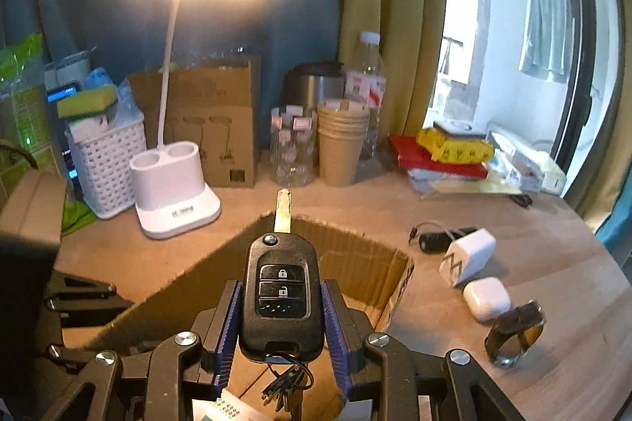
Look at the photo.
The white charger at column 467, row 255 — depth? I need it in cm. Just the number.
=> 21.7
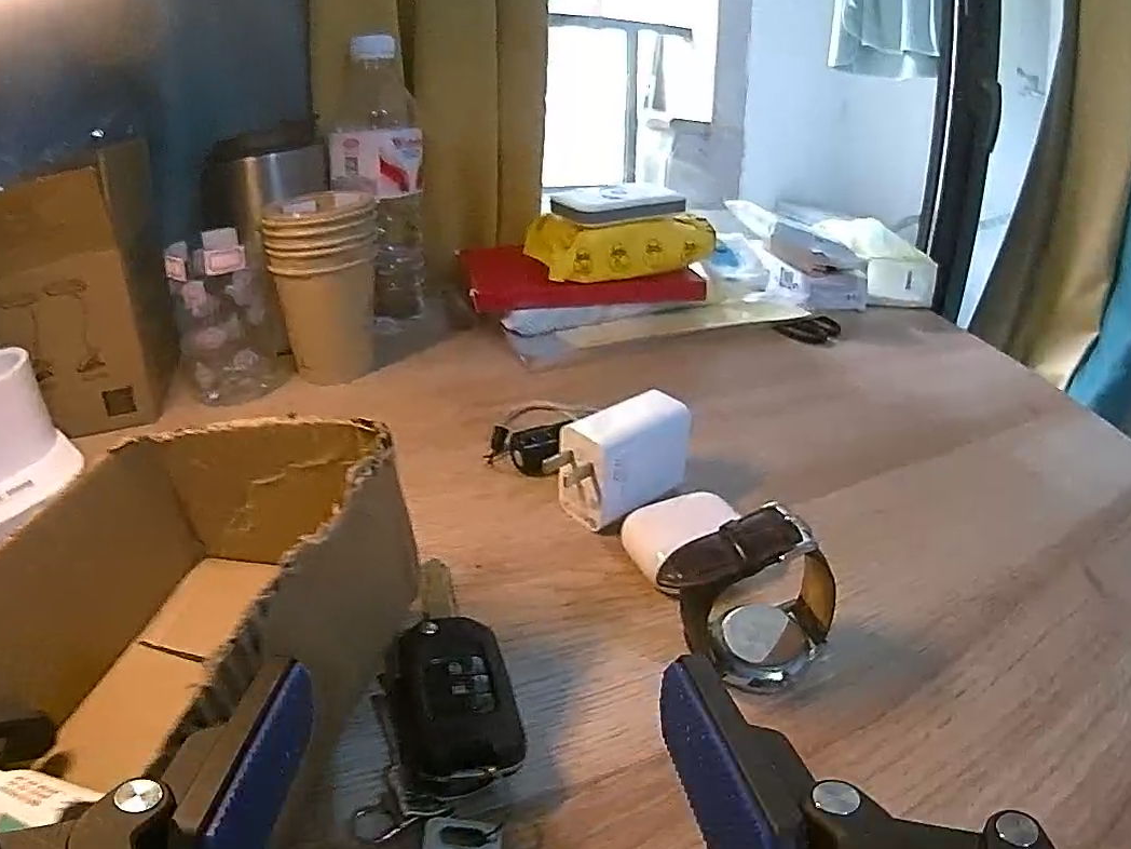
The white charger at column 624, row 457 — depth? I need it in cm. Just the number.
=> 27.8
